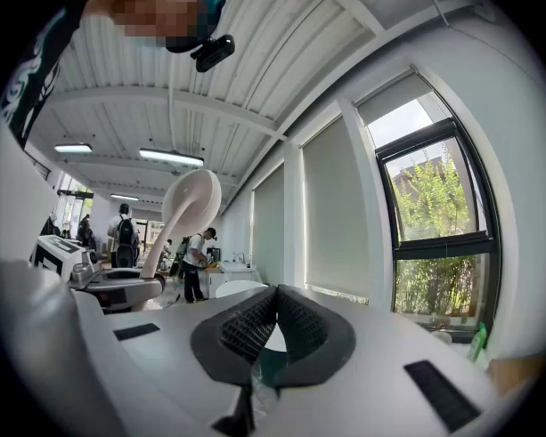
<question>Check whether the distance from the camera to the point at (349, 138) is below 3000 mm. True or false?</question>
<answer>true</answer>
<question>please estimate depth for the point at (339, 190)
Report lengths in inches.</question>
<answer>About 50.0 in.</answer>
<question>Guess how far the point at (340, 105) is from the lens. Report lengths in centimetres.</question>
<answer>Roughly 106.3 cm.</answer>
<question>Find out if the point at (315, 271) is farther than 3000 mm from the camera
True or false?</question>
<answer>false</answer>
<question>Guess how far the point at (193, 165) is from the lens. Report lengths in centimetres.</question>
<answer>284.9 cm or so.</answer>
